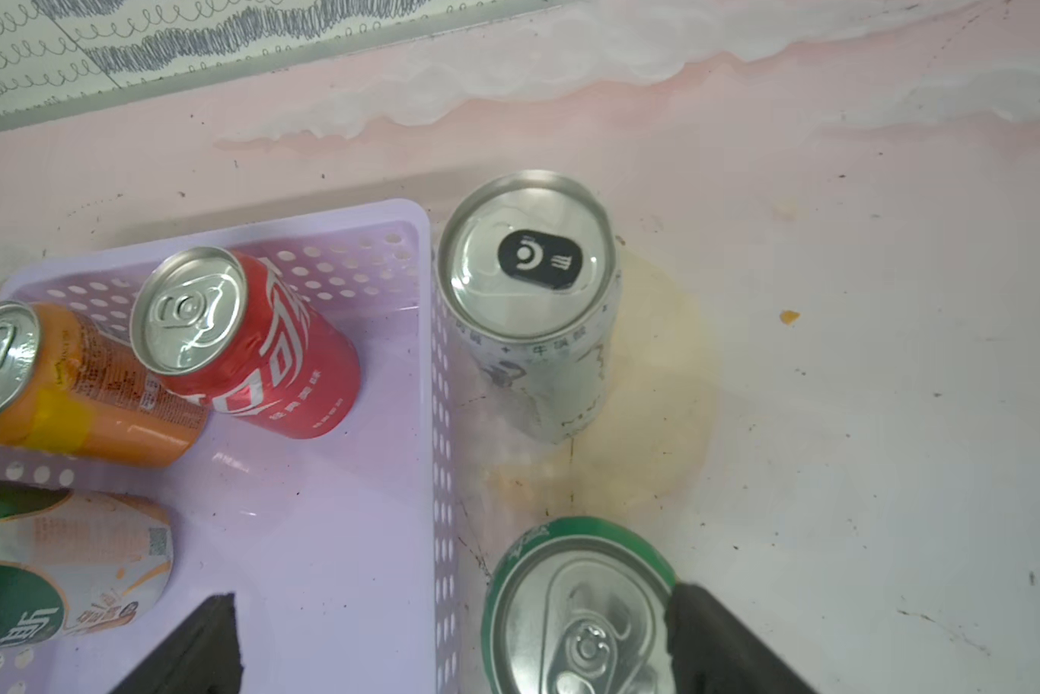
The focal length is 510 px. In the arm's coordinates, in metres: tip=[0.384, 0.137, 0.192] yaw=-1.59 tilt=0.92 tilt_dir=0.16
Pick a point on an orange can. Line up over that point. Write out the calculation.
Orange can: at (42, 385)
Spot straight below the gripper: (499, 606)
Offset right in the image ≈ -0.200 m
Offset up in the image ≈ 0.076 m
Image right, in the arm's axes = (cos(yaw), sin(yaw)) = (cos(-1.59), sin(-1.59)) = (-0.019, -1.000)
Image up, in the arm's axes = (-sin(yaw), cos(yaw)) = (1.000, -0.019)
Move = offset right × image right + offset up × image up = -0.200 × (-0.019, -1.000) + 0.076 × (1.000, -0.019) = (0.080, 0.199) m
New position = tip + move = (0.384, 0.137) + (0.080, 0.199) = (0.464, 0.336) m
Distance to move = √(0.080² + 0.199²) = 0.214 m
Already lined up (within 0.02 m)? 0.214 ≥ 0.02, so no
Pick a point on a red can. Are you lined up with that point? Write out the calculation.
Red can: at (240, 347)
Spot straight below the gripper: (499, 606)
Offset right in the image ≈ -0.103 m
Offset up in the image ≈ 0.085 m
Image right, in the arm's axes = (cos(yaw), sin(yaw)) = (cos(-1.59), sin(-1.59)) = (-0.019, -1.000)
Image up, in the arm's axes = (-sin(yaw), cos(yaw)) = (1.000, -0.019)
Move = offset right × image right + offset up × image up = -0.103 × (-0.019, -1.000) + 0.085 × (1.000, -0.019) = (0.087, 0.101) m
New position = tip + move = (0.384, 0.137) + (0.087, 0.101) = (0.471, 0.238) m
Distance to move = √(0.087² + 0.101²) = 0.133 m
Lined up (within 0.02 m)? 0.133 ≥ 0.02, so no
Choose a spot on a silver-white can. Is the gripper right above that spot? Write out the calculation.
Silver-white can: at (529, 273)
Spot straight below the gripper: (499, 606)
Offset right in the image ≈ 0.016 m
Offset up in the image ≈ 0.082 m
Image right, in the arm's axes = (cos(yaw), sin(yaw)) = (cos(-1.59), sin(-1.59)) = (-0.019, -1.000)
Image up, in the arm's axes = (-sin(yaw), cos(yaw)) = (1.000, -0.019)
Move = offset right × image right + offset up × image up = 0.016 × (-0.019, -1.000) + 0.082 × (1.000, -0.019) = (0.082, -0.018) m
New position = tip + move = (0.384, 0.137) + (0.082, -0.018) = (0.466, 0.119) m
Distance to move = √(0.082² + (-0.018)²) = 0.084 m
Lined up (within 0.02 m)? 0.084 ≥ 0.02, so no
